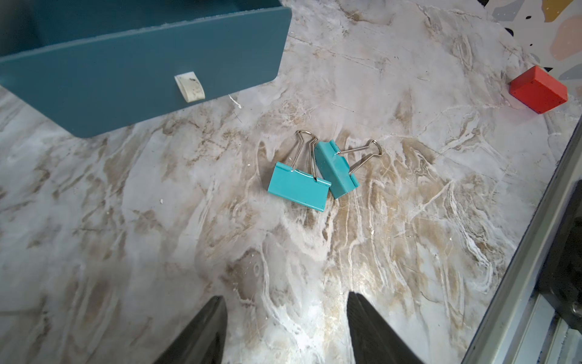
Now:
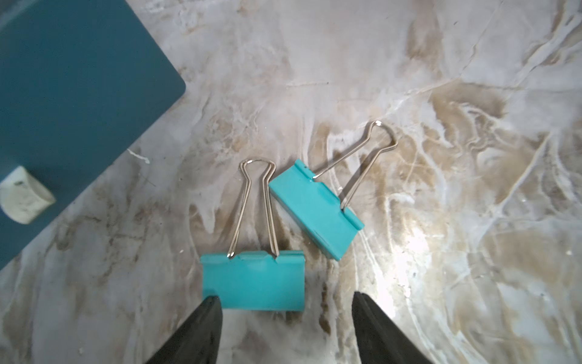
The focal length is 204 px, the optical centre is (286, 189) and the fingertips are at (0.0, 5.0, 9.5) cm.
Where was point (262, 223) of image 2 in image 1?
[302, 167]
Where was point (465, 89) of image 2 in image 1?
[418, 144]
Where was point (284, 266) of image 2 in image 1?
[319, 185]
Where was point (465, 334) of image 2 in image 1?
[397, 263]
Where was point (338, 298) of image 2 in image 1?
[335, 222]
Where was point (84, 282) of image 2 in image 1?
[176, 159]
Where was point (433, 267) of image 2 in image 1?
[387, 223]
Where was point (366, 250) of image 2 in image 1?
[355, 203]
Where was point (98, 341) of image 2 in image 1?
[176, 198]
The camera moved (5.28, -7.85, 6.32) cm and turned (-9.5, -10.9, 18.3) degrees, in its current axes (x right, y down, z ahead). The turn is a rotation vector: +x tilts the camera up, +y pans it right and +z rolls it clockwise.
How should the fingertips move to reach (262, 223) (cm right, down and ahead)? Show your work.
In image 1: (302, 167)
Lens distortion: small
With the camera's turn undone = (302, 167) rotated by (9.5, 10.9, -18.3) degrees = (329, 120)
Disparity in y = 120 − 223 = -103 px
Pixels from centre = 120 − 189 = -69 px
Depth = (focal length × move down − pixels from centre × move ahead) / disparity = (204 × (-7.85) − (-69) × 6.32) / (-103) = (-1601.4 − (-436.08)) / (-103) = -1165.32 / (-103) = 11.3 cm
Right of the camera = (x − centre x) × depth / focal length = (262 − 286) × 11.3 / 204 = -1.3 cm
Down from the camera = (y − centre y) × depth / focal length = (223 − 189) × 11.3 / 204 = 1.9 cm
Offset = (right, down, depth) − fingertips = (-1.3, 1.9, 11.3) − (0.0, 5.0, 9.5) = (-1.3, -3.1, 1.8) cm
Between the fingers? no
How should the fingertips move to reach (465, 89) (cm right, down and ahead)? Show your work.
In image 1: (418, 144)
Lens distortion: small
With the camera's turn undone = (418, 144) rotated by (9.5, 10.9, -18.3) degrees = (461, 39)
Disparity in y = 39 − 89 = -50 px
Pixels from centre = 39 − 189 = -150 px
Depth = (focal length × move down − pixels from centre × move ahead) / disparity = (204 × (-7.85) − (-150) × 6.32) / (-50) = (-1601.4 − (-948)) / (-50) = -653.4 / (-50) = 13.1 cm
Right of the camera ≈ 11.5 cm
Down from the camera ≈ -6.0 cm
Offset = (right, down, depth) − fingertips = (11.5, -6.0, 13.1) − (0.0, 5.0, 9.5) = (11.5, -11.0, 3.6) cm
Between the fingers? no
